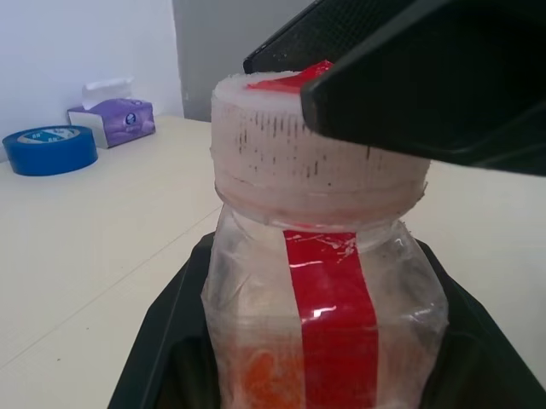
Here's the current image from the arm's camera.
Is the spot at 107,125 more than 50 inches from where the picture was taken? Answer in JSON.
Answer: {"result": false}
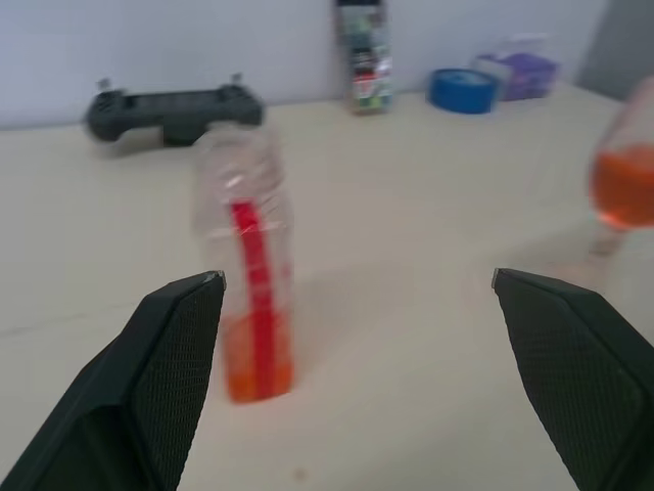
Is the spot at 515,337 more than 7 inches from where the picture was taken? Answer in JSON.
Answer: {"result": false}
